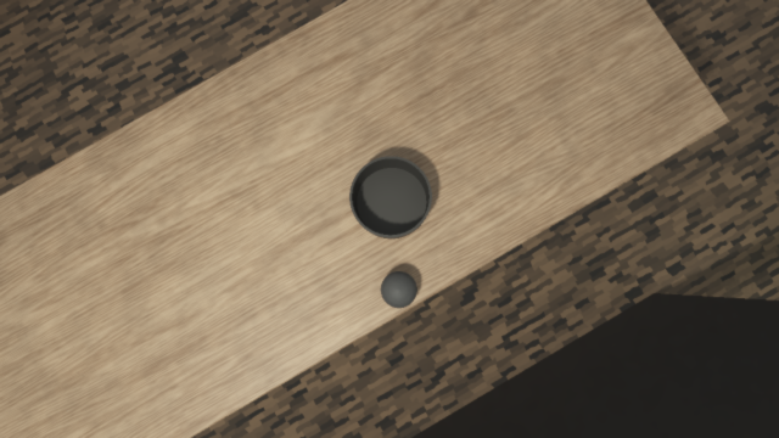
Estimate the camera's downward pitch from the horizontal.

83 degrees.

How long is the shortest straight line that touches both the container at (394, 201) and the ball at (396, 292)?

2.0 inches.

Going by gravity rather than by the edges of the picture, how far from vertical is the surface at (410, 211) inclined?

90 degrees.

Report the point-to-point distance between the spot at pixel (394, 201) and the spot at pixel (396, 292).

6.1 inches.

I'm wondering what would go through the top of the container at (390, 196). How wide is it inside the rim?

4.6 inches.

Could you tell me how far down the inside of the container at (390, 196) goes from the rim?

2.2 inches.

